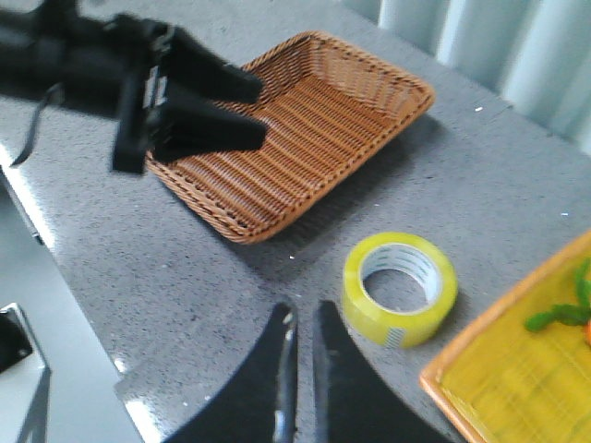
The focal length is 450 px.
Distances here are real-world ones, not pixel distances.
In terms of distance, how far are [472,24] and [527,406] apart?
52.4cm

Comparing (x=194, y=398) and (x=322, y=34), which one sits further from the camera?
(x=322, y=34)

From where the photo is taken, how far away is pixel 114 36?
274mm

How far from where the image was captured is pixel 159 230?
551 mm

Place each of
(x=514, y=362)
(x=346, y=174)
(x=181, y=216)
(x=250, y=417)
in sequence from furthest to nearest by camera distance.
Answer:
(x=181, y=216) > (x=346, y=174) > (x=514, y=362) > (x=250, y=417)

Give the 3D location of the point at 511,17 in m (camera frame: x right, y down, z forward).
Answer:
(0.298, -0.274, 0.641)

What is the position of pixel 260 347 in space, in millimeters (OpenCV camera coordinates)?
(-8, 27, 90)

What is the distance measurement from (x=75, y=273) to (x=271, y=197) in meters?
0.242

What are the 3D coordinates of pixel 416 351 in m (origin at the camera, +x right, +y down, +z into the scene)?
(0.117, 0.138, 0.452)

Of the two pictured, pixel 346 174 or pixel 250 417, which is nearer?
pixel 250 417

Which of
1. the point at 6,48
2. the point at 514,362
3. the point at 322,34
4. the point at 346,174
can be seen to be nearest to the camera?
the point at 6,48

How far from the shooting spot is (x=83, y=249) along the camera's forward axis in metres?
0.538

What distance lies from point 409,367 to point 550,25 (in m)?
0.461

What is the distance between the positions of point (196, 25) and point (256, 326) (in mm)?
608

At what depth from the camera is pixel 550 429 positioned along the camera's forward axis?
393 mm

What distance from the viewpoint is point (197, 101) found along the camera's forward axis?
0.282 metres

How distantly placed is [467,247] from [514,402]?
0.175 m

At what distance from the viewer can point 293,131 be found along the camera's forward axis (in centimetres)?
63.5

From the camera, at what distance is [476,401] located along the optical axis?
402mm

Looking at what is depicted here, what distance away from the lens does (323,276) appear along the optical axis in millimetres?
506

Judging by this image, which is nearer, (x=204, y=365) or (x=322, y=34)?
(x=204, y=365)

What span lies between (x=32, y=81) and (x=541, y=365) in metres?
0.469

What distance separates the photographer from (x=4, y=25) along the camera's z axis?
0.832 feet
